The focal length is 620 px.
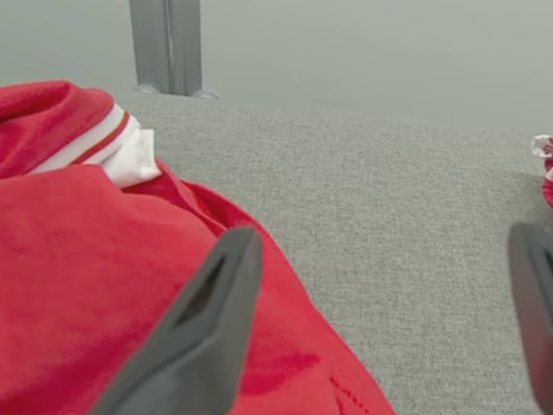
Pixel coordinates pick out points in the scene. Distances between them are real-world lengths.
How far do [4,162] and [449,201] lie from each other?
0.709ft

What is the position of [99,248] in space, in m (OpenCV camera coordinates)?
(-0.054, 0.013, 0.201)

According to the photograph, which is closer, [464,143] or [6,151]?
[6,151]

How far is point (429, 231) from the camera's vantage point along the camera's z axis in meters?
0.309

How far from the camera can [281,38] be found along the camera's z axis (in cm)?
70.4

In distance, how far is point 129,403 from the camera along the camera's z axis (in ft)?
0.252

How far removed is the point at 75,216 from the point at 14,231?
0.021 m

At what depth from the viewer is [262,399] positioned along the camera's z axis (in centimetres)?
17.8

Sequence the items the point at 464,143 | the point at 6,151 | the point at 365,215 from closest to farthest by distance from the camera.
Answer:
1. the point at 6,151
2. the point at 365,215
3. the point at 464,143

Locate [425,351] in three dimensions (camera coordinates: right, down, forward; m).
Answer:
(0.059, 0.057, 0.243)

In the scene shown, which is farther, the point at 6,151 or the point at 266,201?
the point at 266,201

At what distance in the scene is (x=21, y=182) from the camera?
21.7cm

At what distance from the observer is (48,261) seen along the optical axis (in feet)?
0.668

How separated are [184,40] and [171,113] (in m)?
0.335

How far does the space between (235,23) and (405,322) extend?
523 millimetres

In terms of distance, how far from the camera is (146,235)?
20.0 cm

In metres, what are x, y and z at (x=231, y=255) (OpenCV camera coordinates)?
(-0.007, 0.008, 0.103)

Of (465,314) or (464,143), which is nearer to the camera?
(465,314)

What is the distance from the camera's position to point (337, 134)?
0.400 meters

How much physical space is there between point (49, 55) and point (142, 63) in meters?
0.104

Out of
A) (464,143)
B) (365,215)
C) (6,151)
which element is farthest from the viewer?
(464,143)

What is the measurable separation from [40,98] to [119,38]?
484mm

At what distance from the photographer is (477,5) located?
65.8cm
